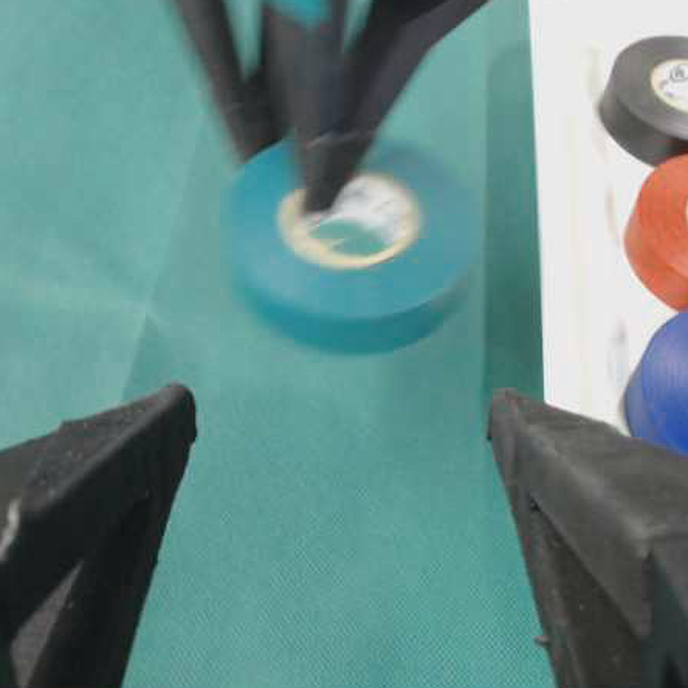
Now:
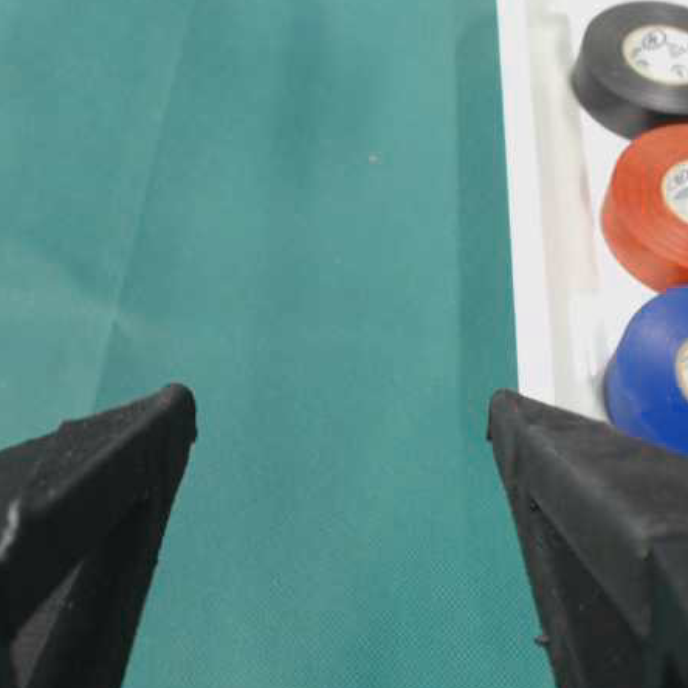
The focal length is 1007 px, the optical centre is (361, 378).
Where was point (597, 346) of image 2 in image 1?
[619, 359]
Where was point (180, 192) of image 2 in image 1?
[215, 197]
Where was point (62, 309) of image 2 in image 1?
[96, 302]
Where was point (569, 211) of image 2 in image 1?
[594, 231]
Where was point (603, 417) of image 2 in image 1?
[619, 425]
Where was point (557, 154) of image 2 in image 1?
[583, 177]
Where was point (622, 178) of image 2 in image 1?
[646, 202]
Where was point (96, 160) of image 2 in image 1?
[134, 163]
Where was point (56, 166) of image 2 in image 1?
[95, 167]
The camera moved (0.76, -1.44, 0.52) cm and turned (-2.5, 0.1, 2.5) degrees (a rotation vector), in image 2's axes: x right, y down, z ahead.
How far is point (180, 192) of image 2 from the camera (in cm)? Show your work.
Same point in image 1: (215, 197)
Lens distortion: small
Corrected for the turn = (215, 197) rotated by (2.5, -0.1, -2.5) degrees = (203, 158)
Disparity in y = 158 − 192 = -34 px
Pixels from centre = 158 − 378 = -220 px
Depth = (focal length × move down − pixels from centre × move ahead) ÷ disparity = (1007 × (-1.44) − (-220) × 0.52) ÷ (-34) = (-1450.08 − (-114.4)) ÷ (-34) = -1335.68 ÷ (-34) = 39.3 cm
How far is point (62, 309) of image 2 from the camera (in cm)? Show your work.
Same point in image 1: (96, 302)
Lens distortion: small
Corrected for the turn = (96, 302) rotated by (2.5, -0.1, -2.5) degrees = (89, 269)
Disparity in y = 269 − 309 = -40 px
Pixels from centre = 269 − 378 = -109 px
Depth = (focal length × move down − pixels from centre × move ahead) ÷ disparity = (1007 × (-1.44) − (-109) × 0.52) ÷ (-40) = (-1450.08 − (-56.68)) ÷ (-40) = -1393.4 ÷ (-40) = 34.8 cm
